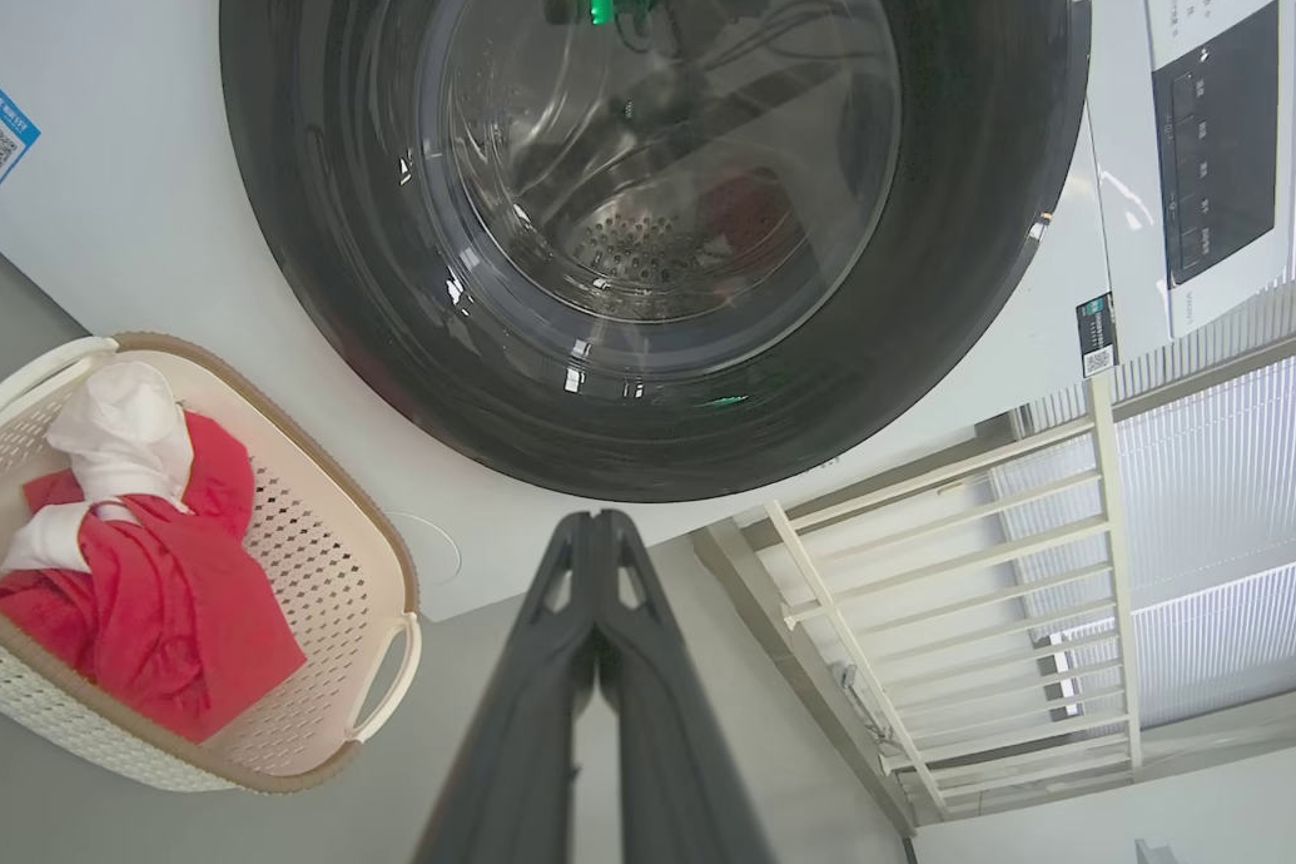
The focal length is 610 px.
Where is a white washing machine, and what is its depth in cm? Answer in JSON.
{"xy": [639, 249], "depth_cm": 45.7}
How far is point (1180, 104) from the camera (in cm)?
35.7
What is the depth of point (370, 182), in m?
0.38
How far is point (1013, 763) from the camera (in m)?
2.59
